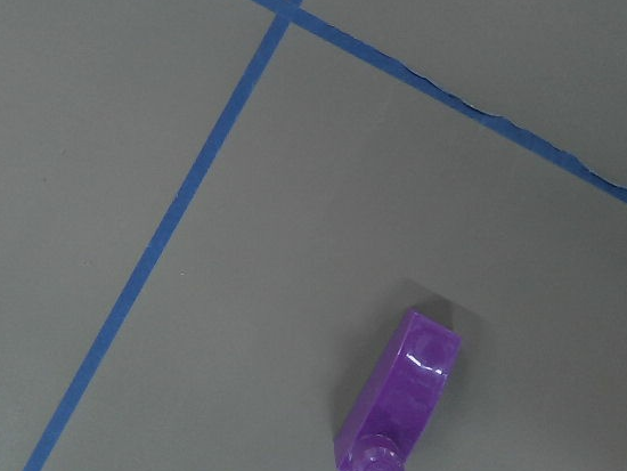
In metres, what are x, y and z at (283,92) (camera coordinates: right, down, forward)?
(-0.018, -0.086, 0.319)

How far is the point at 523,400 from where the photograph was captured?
1.043 feet

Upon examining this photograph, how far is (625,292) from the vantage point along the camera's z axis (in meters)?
0.316

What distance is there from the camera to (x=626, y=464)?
0.317 m

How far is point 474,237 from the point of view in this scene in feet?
1.042

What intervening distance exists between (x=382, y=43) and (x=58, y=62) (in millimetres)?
198

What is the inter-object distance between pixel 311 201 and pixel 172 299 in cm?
10.4

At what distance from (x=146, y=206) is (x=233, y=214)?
0.053 metres

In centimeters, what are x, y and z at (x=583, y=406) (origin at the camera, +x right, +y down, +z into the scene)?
(15.9, 10.1, 31.7)

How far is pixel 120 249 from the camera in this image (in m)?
0.322

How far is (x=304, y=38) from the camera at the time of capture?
0.318 m

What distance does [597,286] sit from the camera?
0.316 meters

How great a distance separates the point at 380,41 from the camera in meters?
0.318

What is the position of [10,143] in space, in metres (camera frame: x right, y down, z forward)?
(-0.187, -0.057, 0.322)

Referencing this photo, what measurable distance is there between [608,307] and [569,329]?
26 millimetres

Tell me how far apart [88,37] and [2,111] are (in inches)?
2.77

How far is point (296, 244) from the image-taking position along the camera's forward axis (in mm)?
320

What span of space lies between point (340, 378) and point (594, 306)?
15.6 centimetres
